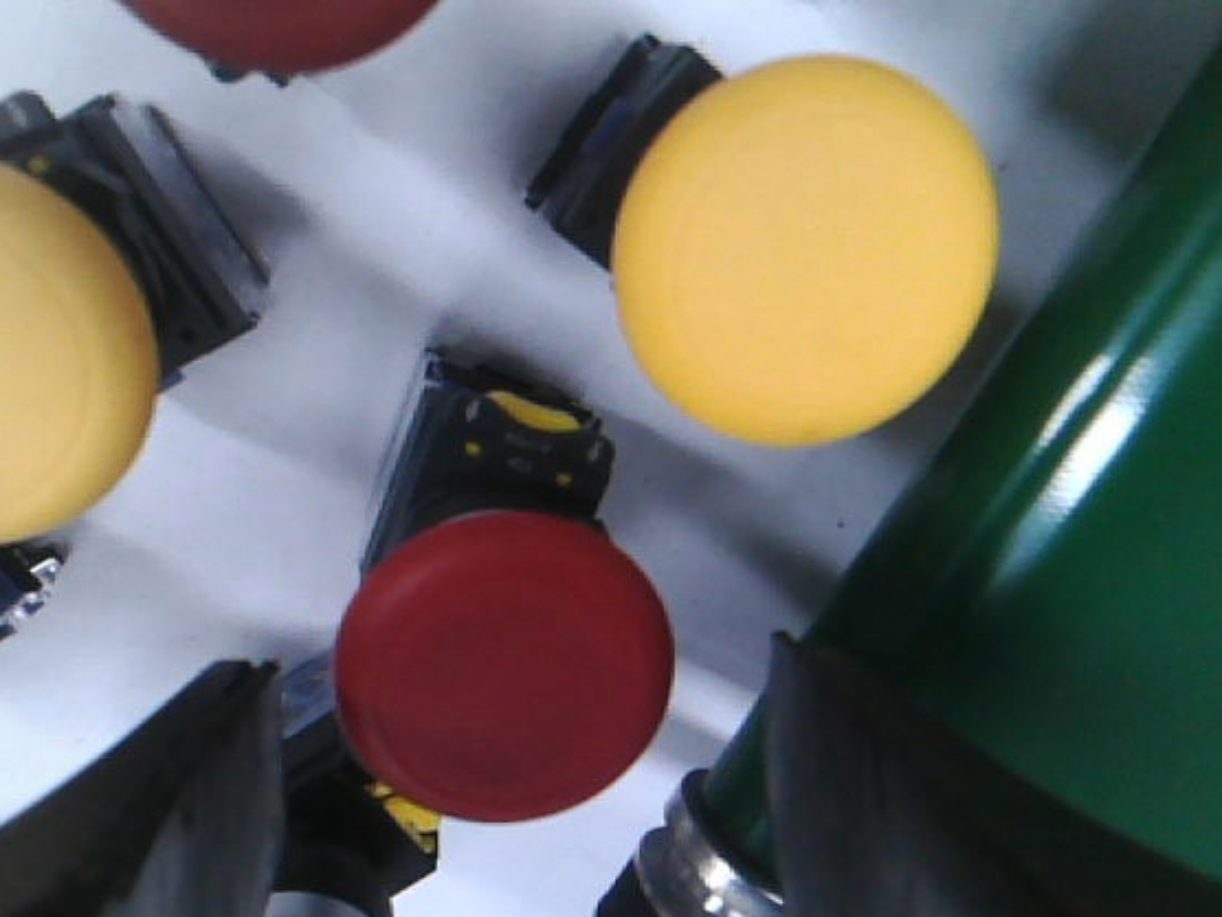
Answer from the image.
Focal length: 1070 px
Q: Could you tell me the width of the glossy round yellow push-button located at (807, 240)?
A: 0.038 m.
